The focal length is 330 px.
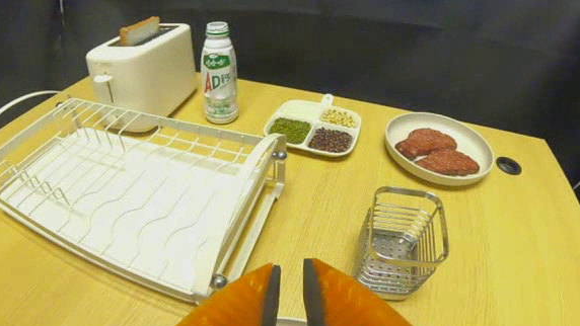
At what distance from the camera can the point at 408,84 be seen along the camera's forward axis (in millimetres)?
700

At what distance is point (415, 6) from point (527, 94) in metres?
0.359

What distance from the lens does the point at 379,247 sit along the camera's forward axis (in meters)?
0.355

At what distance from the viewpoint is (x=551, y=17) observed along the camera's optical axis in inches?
19.23

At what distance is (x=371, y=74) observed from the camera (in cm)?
70.7

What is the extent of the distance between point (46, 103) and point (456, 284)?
84.7 cm

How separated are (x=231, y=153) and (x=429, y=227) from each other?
29.6cm

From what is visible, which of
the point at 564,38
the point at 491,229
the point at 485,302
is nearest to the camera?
the point at 485,302

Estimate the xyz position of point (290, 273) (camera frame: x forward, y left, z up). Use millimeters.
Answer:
(340, 0, -138)

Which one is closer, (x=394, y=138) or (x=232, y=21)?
(x=394, y=138)

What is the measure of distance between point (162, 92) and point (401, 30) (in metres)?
0.501

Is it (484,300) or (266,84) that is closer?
(484,300)

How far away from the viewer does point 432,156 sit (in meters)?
0.496

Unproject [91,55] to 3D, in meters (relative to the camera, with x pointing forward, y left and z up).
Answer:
(0.433, 0.317, 0.188)

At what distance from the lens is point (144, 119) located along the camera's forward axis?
1.482ft

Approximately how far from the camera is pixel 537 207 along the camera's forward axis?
0.410 m

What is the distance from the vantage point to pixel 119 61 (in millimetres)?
425

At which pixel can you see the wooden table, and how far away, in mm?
[531,263], 325 mm
